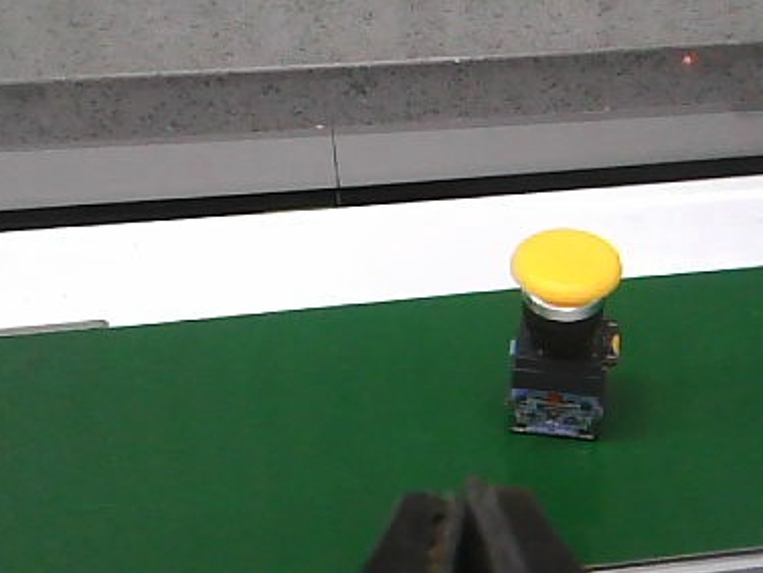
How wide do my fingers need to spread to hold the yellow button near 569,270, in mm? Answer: 35 mm
